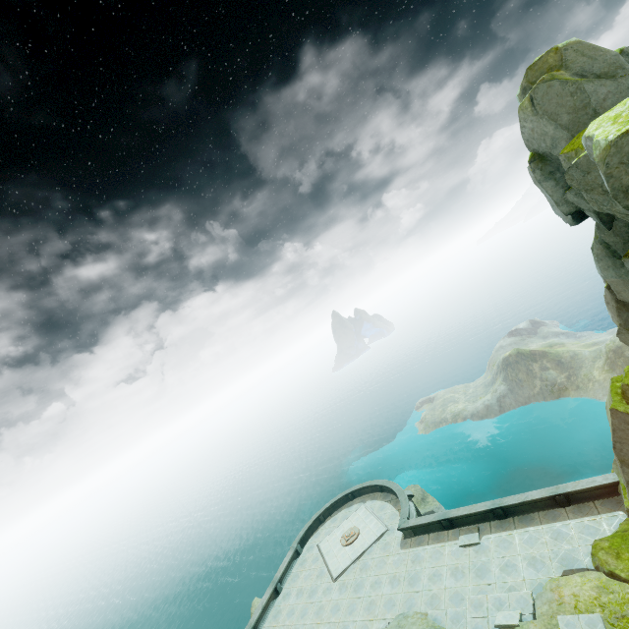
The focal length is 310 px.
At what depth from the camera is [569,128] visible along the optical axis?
10945 millimetres

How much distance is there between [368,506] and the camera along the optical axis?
3022 cm

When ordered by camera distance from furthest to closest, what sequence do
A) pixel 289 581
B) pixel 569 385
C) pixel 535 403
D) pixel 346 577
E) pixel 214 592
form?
pixel 214 592 → pixel 535 403 → pixel 569 385 → pixel 289 581 → pixel 346 577

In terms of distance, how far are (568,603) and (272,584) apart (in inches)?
866

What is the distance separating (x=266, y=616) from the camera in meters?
24.8

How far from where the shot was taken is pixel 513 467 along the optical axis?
4481 centimetres

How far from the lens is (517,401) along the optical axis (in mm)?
50250

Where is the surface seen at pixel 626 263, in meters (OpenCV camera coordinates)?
(11.25, -1.82, 11.34)

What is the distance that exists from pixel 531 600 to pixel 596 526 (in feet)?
17.5

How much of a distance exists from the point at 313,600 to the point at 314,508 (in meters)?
49.5

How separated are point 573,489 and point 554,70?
21227 millimetres

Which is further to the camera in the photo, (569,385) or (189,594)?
(189,594)

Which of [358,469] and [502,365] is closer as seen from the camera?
[502,365]

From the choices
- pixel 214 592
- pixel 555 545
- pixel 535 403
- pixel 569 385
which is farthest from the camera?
pixel 214 592

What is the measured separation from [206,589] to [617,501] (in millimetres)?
92320

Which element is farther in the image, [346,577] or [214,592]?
[214,592]

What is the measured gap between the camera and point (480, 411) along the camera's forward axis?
53.5 metres

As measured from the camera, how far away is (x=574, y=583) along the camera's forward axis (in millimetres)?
14445

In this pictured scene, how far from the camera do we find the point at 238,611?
187ft

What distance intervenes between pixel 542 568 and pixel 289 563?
20770mm

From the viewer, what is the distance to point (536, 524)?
736 inches

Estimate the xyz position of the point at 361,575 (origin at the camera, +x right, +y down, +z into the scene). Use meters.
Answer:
(3.42, 19.12, 23.05)

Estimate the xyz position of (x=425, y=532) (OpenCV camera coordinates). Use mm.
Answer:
(8108, 15964, 23062)
